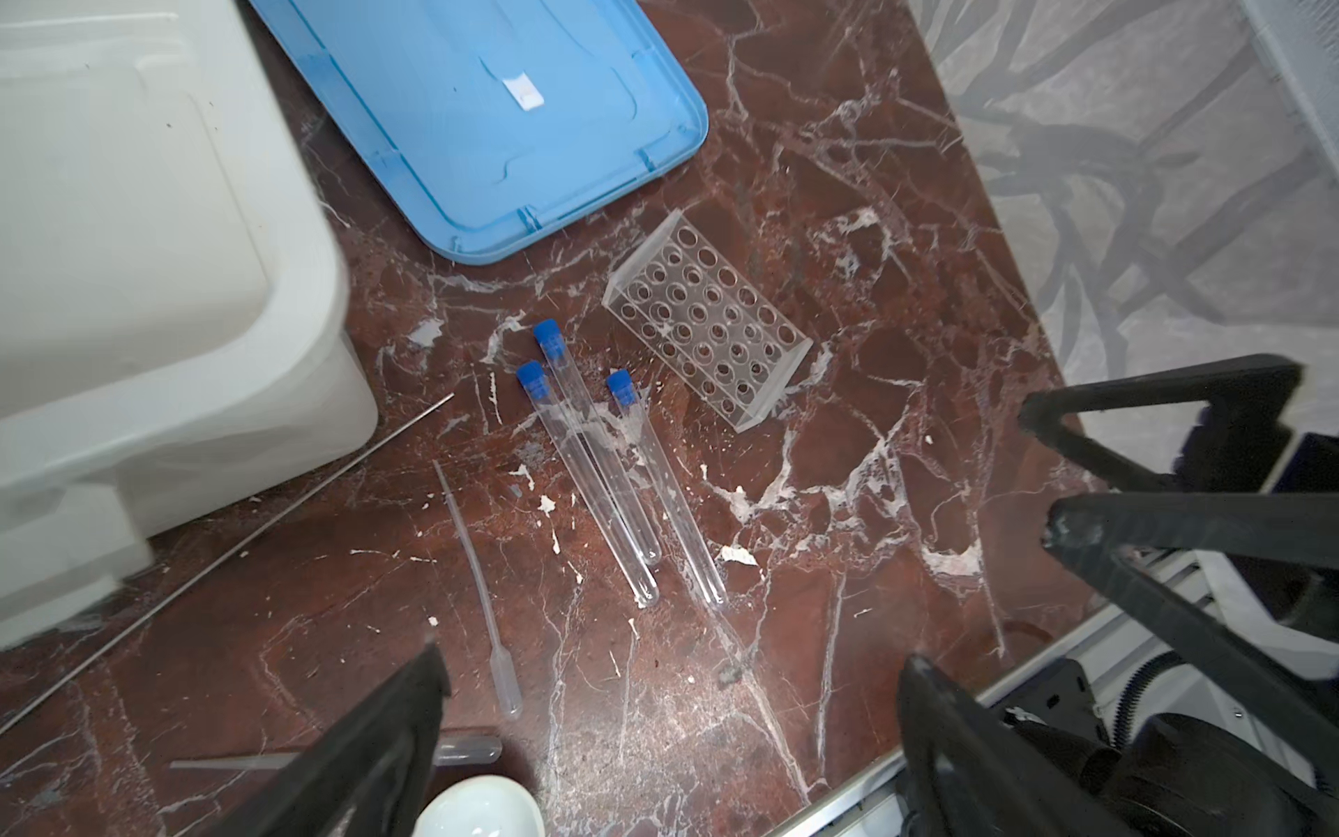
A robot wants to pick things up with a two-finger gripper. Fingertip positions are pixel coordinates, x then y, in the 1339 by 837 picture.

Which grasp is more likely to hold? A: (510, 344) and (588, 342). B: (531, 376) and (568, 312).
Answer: A

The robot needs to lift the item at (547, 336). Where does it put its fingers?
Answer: [[535, 316], [564, 370]]

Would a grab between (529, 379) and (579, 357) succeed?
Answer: No

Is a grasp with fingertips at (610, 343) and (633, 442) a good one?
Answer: Yes

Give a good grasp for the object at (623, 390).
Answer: [[597, 403], [642, 381]]

